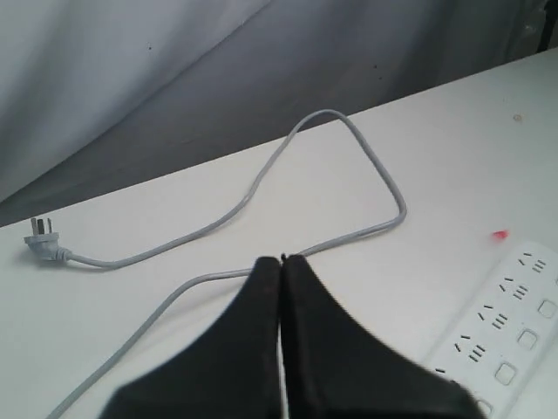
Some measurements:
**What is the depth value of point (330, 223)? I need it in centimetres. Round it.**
54 cm

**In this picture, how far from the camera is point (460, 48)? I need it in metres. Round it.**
1.18 m

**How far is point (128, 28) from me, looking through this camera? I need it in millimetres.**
746 mm

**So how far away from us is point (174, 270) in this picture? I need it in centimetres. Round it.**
50 cm

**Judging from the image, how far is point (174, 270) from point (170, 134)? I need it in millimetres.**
470 mm

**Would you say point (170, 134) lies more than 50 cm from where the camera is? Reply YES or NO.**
YES

